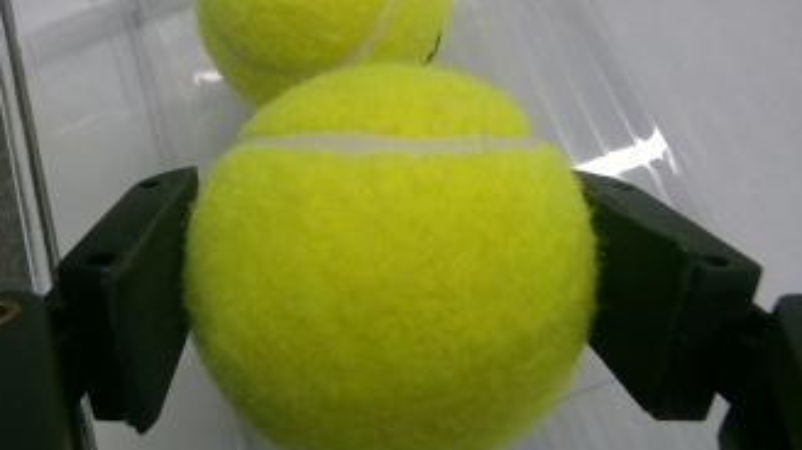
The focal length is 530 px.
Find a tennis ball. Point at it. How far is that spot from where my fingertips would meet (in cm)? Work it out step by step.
Where the fingertips would meet: at (367, 228), depth ≈ 10.8 cm
Tennis ball: at (389, 277), depth ≈ 7.3 cm
Ahead = object depth - fingertip depth = 7.3 - 10.8 = -3.5 cm
Right of the fingertips ≈ 0.2 cm
Down from the fingertips ≈ 0.8 cm
Straight-line distance = sqrt(ahead^2 + right^2 + down^2) = sqrt((-3.5)^2 + 0.2^2 + 0.8^2) = 3.6 cm
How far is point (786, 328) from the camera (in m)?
0.068
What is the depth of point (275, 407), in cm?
8.1
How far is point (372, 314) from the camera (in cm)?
7.3
